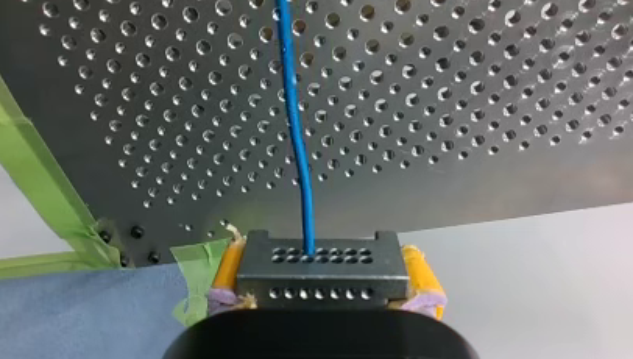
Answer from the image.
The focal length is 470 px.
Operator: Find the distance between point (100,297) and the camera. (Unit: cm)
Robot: 49.1 cm
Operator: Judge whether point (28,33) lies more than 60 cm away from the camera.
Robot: no
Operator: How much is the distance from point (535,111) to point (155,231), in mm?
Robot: 299 mm
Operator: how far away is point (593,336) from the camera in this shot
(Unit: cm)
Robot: 48.2 cm
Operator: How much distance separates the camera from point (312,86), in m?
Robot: 0.303 m
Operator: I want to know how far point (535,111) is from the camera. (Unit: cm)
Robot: 30.7 cm
